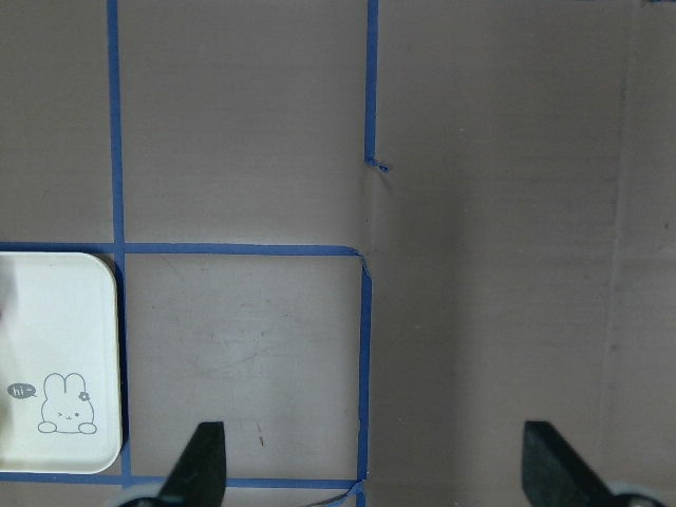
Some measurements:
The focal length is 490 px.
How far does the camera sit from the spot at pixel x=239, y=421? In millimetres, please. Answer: It's roughly 492 millimetres from the lens.
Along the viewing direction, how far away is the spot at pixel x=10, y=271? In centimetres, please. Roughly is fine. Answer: 47 centimetres from the camera.
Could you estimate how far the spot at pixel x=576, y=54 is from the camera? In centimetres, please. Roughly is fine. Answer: I'd estimate 45 centimetres.
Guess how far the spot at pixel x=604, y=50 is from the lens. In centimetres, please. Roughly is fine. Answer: I'd say 45 centimetres.
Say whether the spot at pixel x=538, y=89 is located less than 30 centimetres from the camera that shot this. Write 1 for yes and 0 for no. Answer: 0
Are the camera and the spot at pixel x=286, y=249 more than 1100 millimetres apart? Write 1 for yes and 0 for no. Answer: 0
